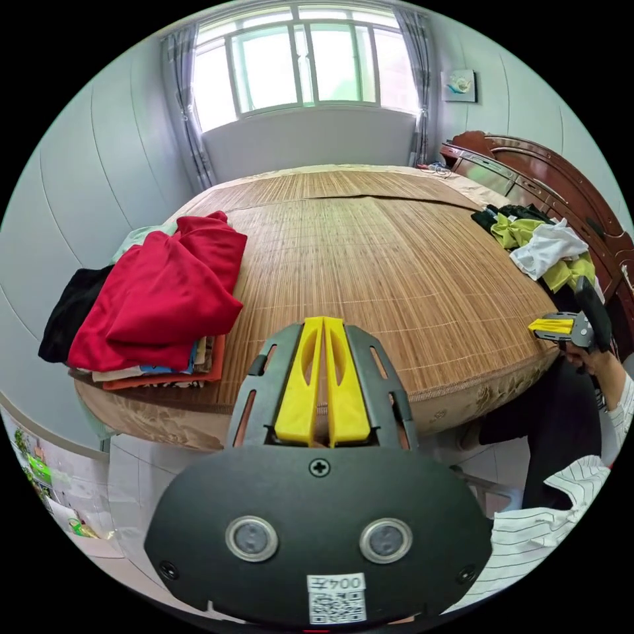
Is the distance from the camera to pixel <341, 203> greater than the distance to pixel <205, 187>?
no
